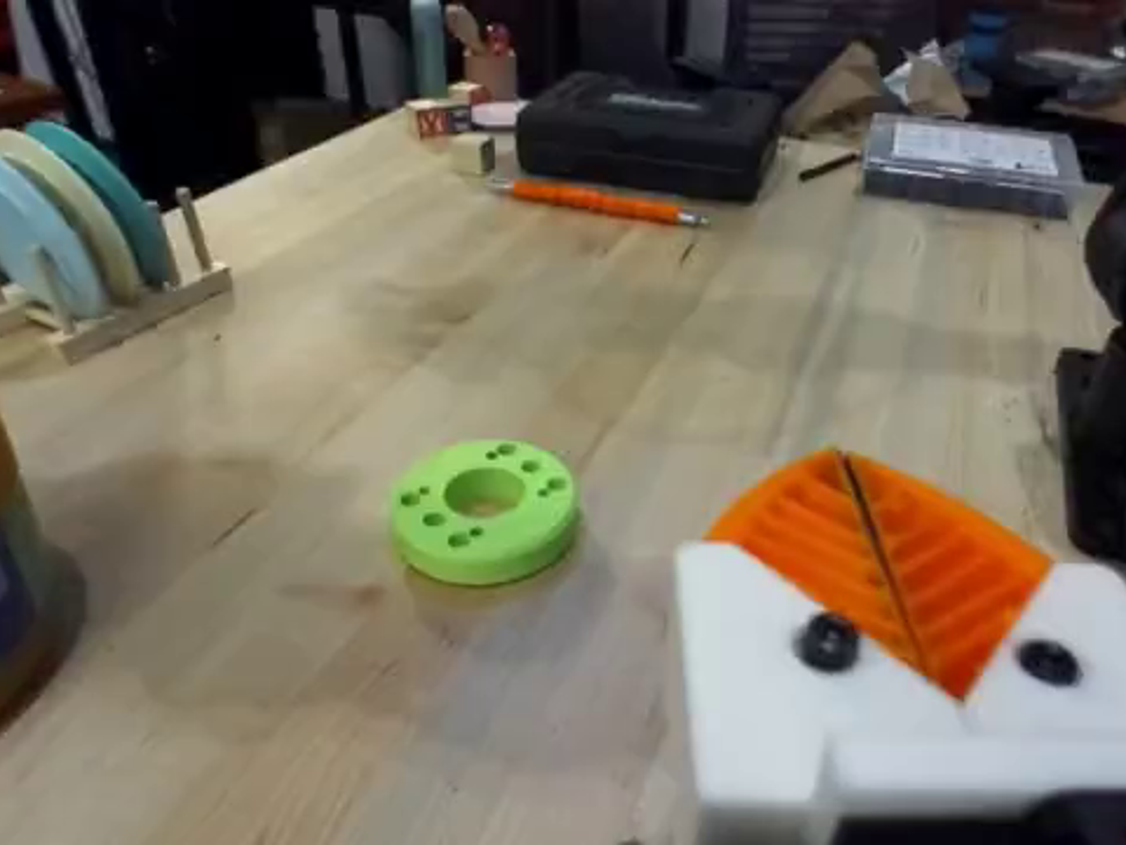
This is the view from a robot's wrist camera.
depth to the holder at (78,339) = 51.5 cm
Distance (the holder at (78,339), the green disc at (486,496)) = 29.3 cm
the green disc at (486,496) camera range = 42.0 cm
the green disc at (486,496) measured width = 8.4 cm
